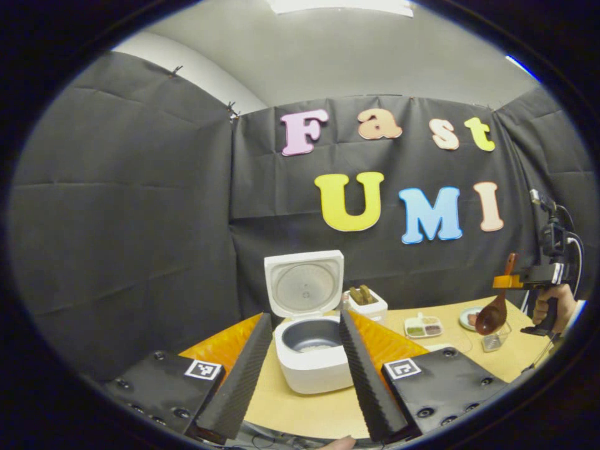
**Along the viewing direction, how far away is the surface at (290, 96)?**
roughly 259.6 cm

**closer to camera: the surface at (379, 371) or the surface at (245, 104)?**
the surface at (379, 371)

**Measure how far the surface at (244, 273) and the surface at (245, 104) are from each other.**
roughly 262.3 cm

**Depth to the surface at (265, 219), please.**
roughly 114.0 cm

